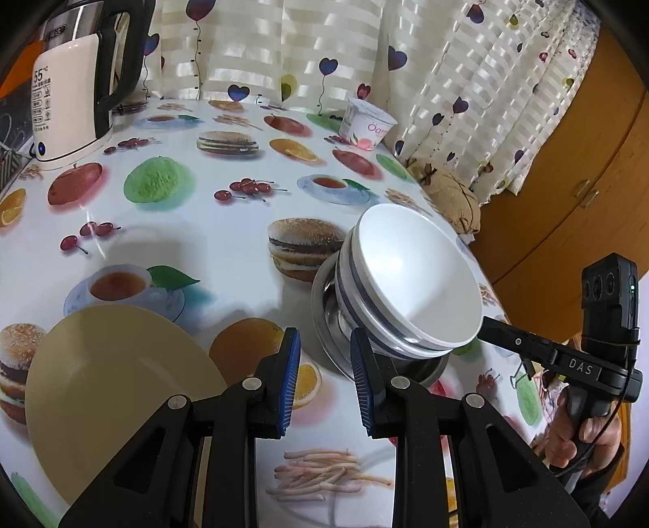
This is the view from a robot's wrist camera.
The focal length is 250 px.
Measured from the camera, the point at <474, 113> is 619 millimetres away.
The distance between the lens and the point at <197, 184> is 241 millimetres.
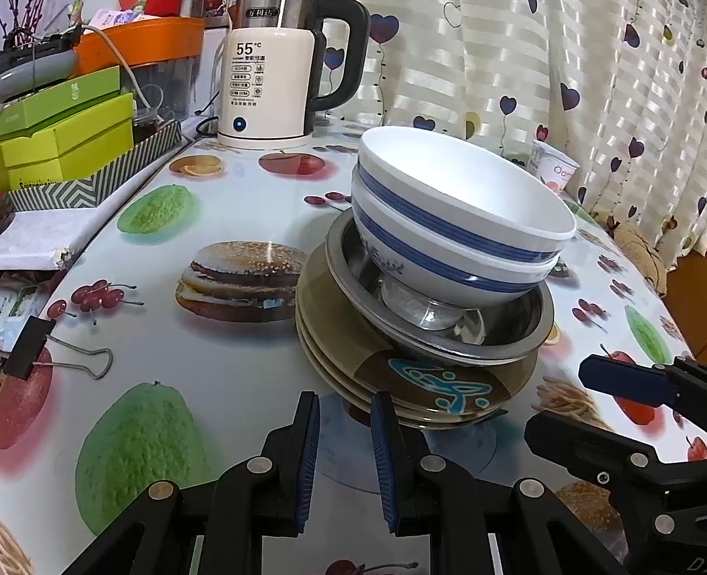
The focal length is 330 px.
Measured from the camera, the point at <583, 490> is 135 millimetres away.
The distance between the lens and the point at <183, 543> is 53 millimetres.
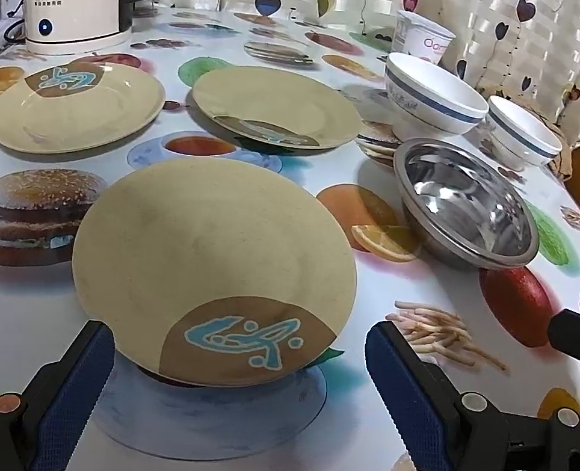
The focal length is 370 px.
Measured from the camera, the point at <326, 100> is 342 millimetres away.
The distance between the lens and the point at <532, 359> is 208 millimetres.
